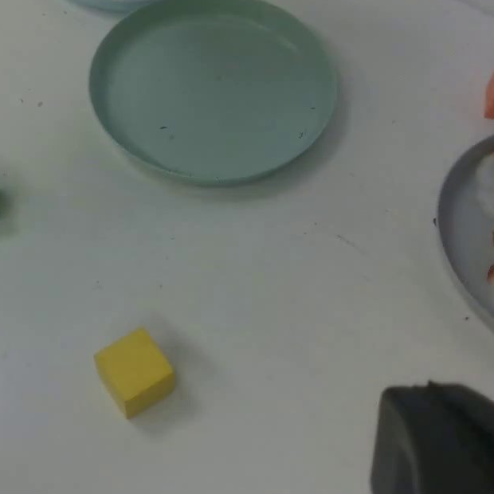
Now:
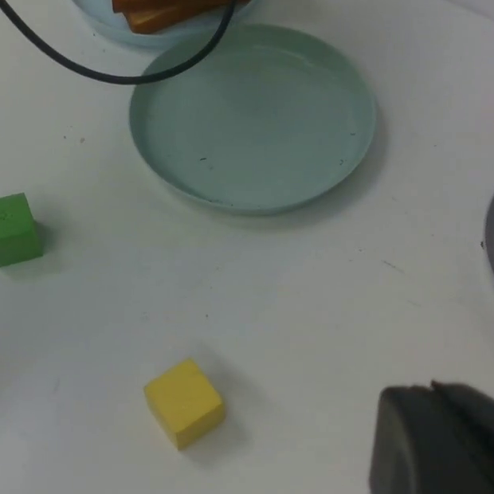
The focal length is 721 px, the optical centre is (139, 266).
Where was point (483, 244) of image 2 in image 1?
[435, 220]
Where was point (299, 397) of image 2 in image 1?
[249, 369]
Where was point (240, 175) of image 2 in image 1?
[199, 145]
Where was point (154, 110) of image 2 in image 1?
[114, 75]
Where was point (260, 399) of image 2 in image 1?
[211, 370]
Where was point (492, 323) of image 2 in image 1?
[441, 299]
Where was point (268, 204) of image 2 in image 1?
[226, 175]
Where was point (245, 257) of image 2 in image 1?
[201, 228]
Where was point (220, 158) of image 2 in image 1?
[179, 128]
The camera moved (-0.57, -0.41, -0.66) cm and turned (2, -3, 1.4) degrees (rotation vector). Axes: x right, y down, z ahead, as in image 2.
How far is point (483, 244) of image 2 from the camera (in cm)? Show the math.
Match in image 1: (435, 220)
Lens distortion: small
Without the rotation = (435, 220) rotated by (-2, 3, -1.4) degrees = (479, 237)
Parallax in y = 237 - 244 = -7 px, too small to triangulate
Estimated depth ≈ 49.3 cm
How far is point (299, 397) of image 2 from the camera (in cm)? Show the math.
Match in image 1: (249, 369)
Lens distortion: small
Without the rotation = (249, 369) rotated by (-2, 3, -1.4) degrees = (292, 393)
Parallax in x = 292 - 299 = -7 px, too small to triangulate
Estimated depth ≈ 46.0 cm
